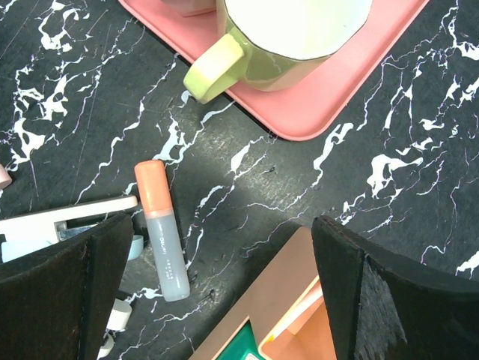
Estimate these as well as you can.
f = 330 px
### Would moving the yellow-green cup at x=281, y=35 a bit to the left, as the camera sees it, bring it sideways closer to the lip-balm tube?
yes

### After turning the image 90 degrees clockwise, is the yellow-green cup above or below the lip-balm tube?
below

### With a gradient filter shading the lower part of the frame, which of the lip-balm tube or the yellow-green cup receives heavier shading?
the lip-balm tube

